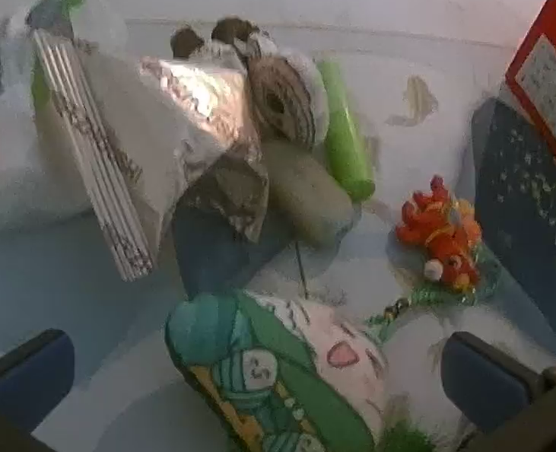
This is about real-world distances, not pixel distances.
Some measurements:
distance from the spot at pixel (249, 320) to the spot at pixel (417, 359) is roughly 3.4 in
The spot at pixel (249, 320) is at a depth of 6.6 in.
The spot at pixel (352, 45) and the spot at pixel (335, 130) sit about 3.8 in from each other.
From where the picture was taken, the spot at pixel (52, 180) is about 7.5 in away.
